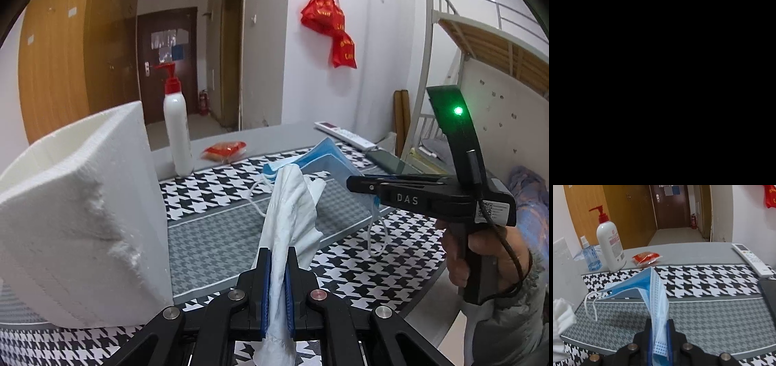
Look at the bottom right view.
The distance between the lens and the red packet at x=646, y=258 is 337 mm.
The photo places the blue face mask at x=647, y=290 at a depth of 127 mm.
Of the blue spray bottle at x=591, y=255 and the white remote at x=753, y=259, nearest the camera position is the white remote.
